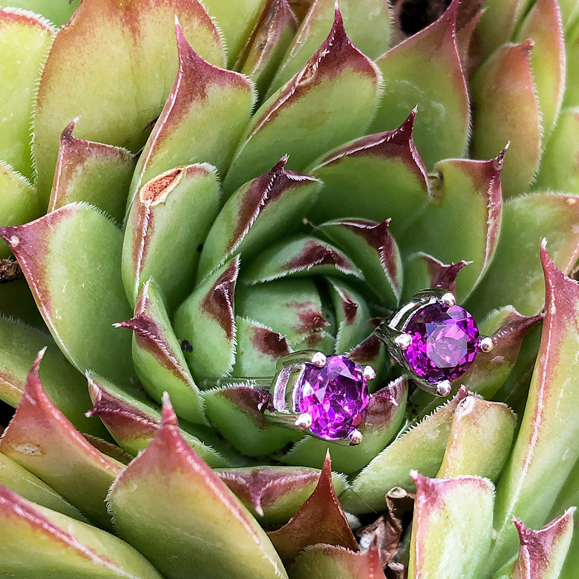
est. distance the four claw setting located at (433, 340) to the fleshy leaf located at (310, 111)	0.02 meters.
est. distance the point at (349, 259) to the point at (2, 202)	0.03 meters.
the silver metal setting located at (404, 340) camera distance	0.08 meters.
